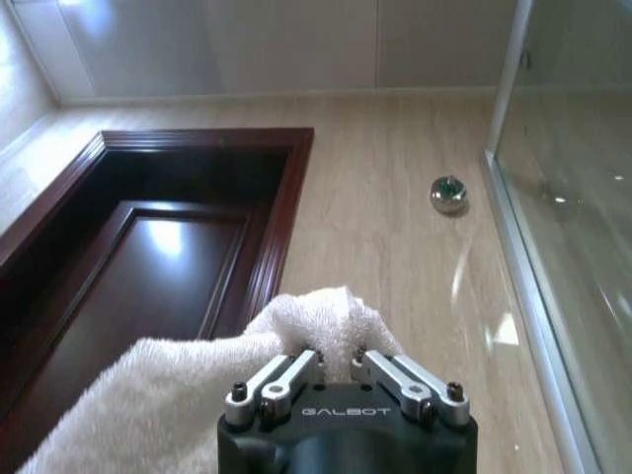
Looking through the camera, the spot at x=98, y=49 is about 128 cm away.
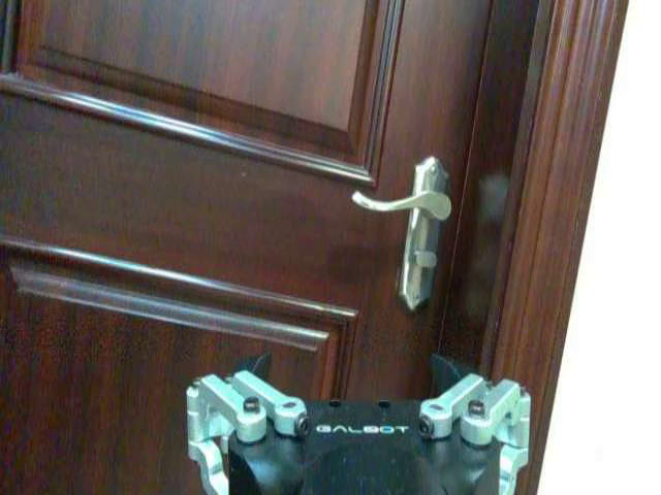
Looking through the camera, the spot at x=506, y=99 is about 37 cm away.
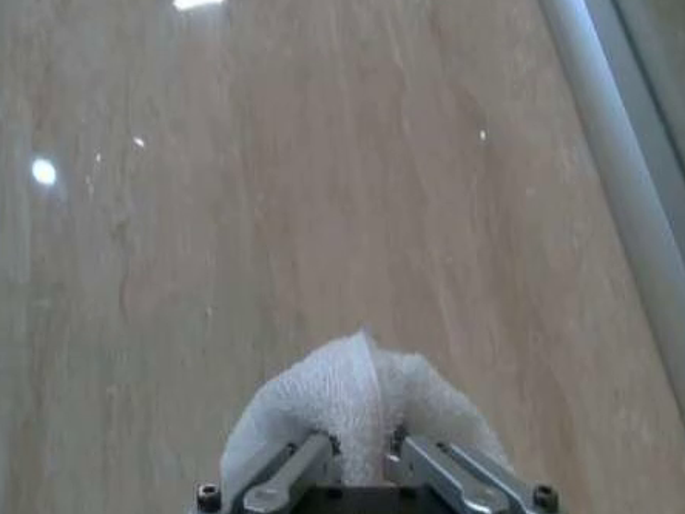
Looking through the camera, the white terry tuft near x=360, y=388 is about 18 cm away.
